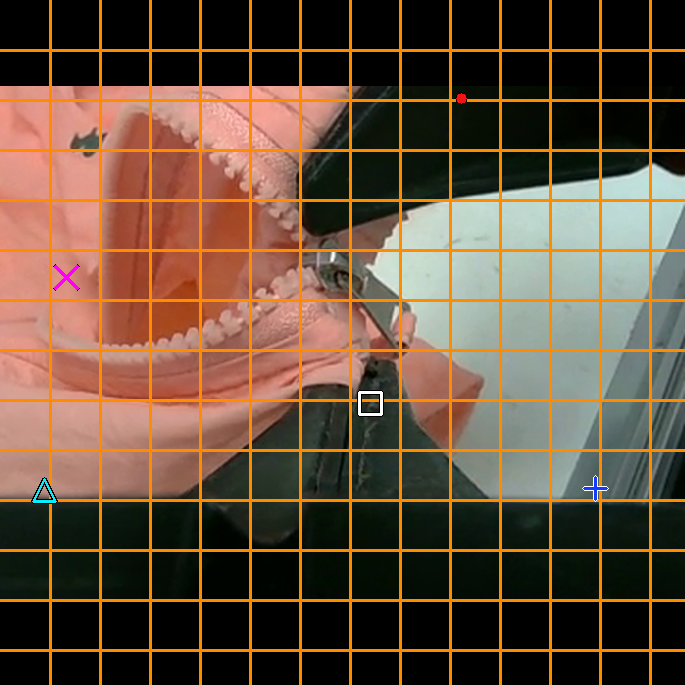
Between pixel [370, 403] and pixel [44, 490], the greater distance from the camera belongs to pixel [44, 490].
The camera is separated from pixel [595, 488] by 18.0 inches.
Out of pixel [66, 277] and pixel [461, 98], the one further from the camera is pixel [66, 277].
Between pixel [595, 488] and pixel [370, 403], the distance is 15.1 inches.
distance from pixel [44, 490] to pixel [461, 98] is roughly 5.2 inches
